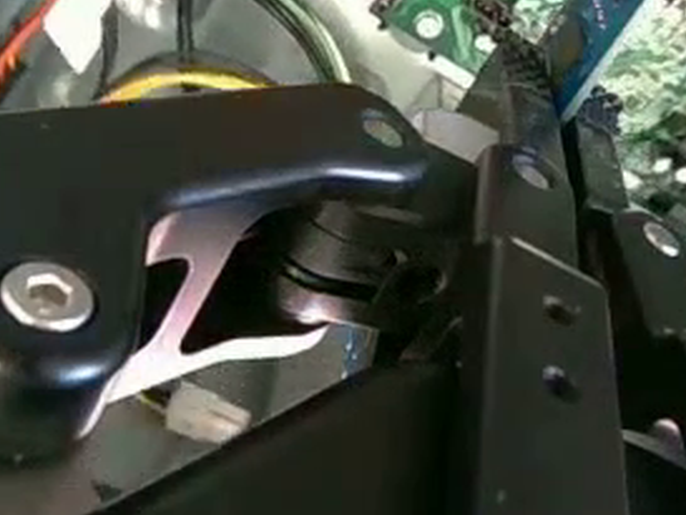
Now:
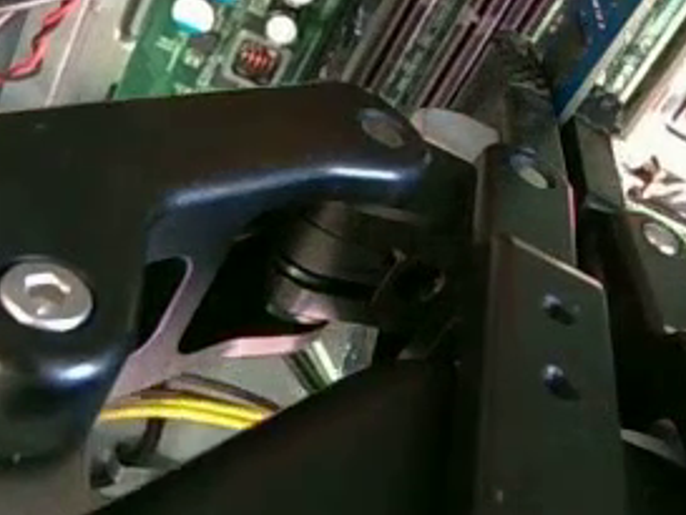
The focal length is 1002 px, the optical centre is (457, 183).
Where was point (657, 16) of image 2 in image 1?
out of view
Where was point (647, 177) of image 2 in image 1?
out of view
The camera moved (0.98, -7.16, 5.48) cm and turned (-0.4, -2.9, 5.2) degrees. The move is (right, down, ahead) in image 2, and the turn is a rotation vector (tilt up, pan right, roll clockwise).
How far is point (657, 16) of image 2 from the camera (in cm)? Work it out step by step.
Same point in image 1: out of view, so can't triangulate
Depth by eye: about 19.5 cm
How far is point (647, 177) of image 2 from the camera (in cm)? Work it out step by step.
Same point in image 1: out of view, so can't triangulate
Depth by eye: about 21.1 cm
